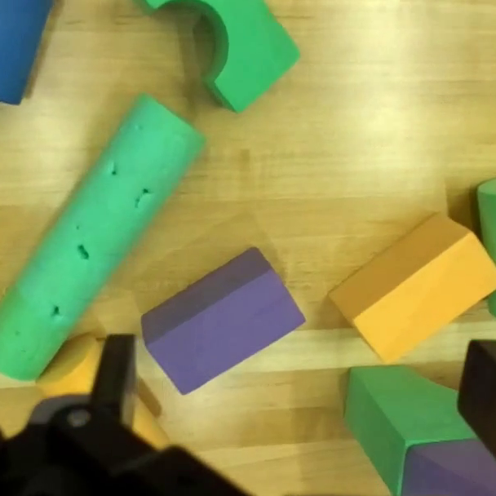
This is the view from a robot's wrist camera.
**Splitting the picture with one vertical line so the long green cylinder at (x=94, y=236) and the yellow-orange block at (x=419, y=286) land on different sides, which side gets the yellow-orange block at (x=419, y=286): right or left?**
right

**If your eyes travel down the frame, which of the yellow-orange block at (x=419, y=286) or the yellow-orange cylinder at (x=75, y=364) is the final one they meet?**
the yellow-orange cylinder

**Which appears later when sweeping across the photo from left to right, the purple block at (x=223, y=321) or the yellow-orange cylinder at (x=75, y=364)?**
the purple block

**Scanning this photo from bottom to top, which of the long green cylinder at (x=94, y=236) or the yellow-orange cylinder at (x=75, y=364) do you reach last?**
the long green cylinder

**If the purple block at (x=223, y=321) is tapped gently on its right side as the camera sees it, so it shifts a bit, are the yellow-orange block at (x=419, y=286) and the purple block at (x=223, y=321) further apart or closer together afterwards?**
further apart

